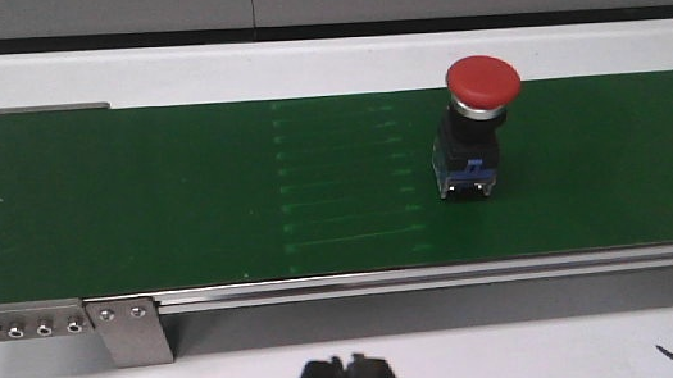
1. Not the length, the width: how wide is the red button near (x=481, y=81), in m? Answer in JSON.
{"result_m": 0.035}
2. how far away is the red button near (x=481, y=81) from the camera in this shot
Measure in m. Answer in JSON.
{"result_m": 0.309}
